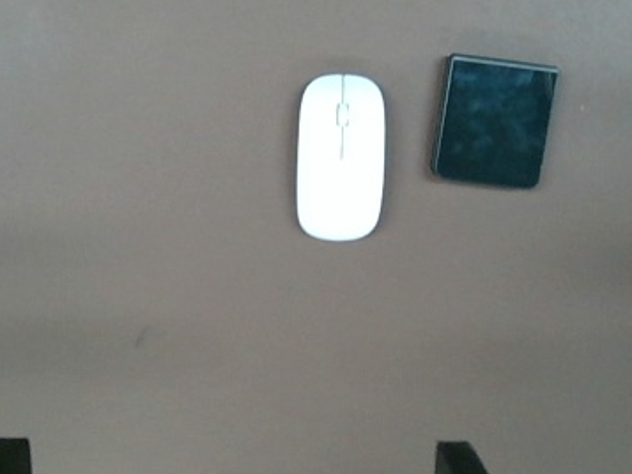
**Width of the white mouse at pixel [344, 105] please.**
5.6 centimeters

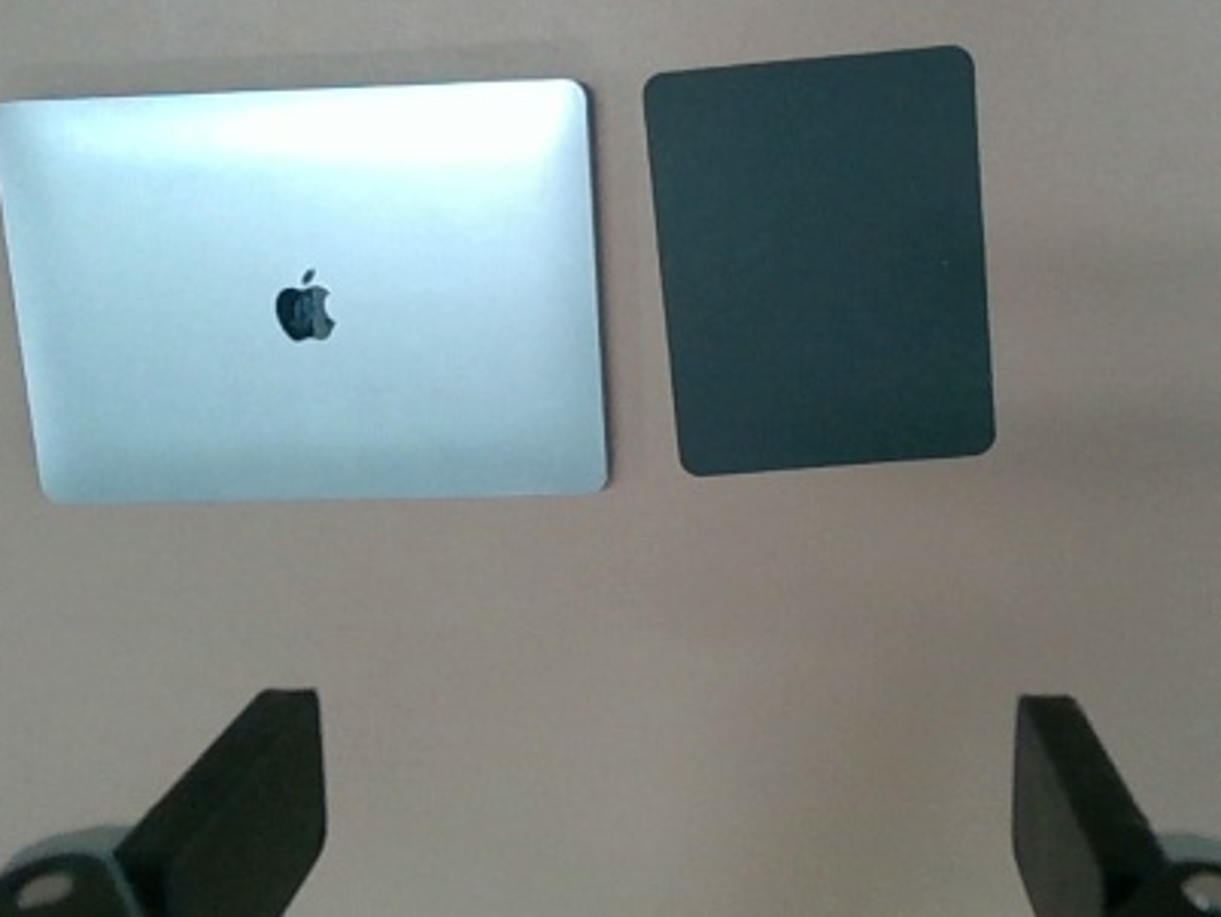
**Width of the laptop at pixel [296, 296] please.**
21.0 centimeters

